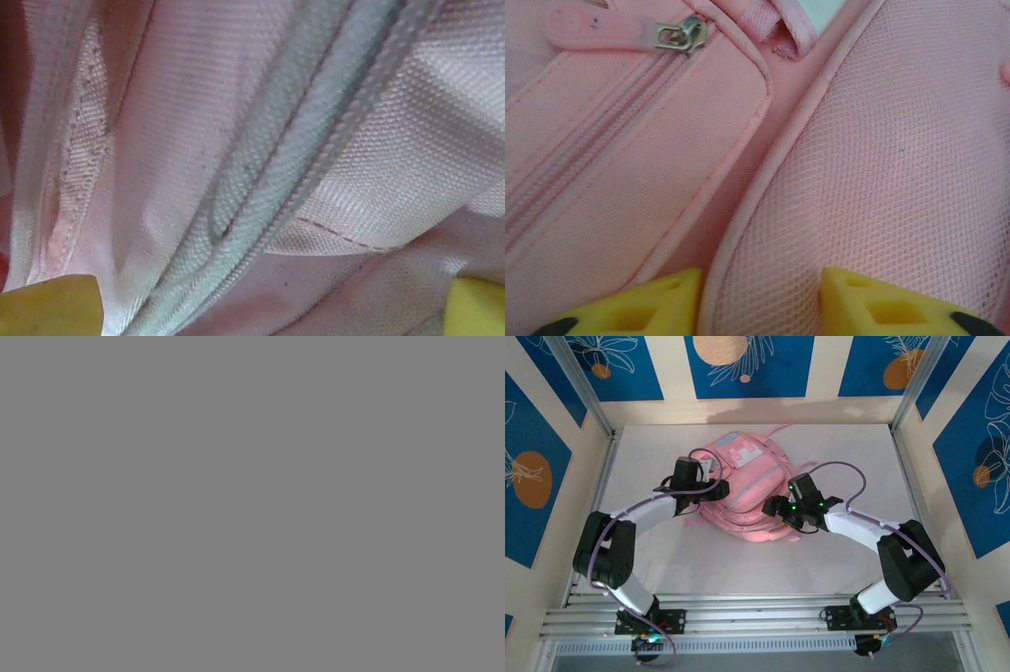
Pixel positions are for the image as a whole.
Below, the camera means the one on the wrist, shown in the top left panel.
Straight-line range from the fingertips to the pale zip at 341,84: 5.0 centimeters.
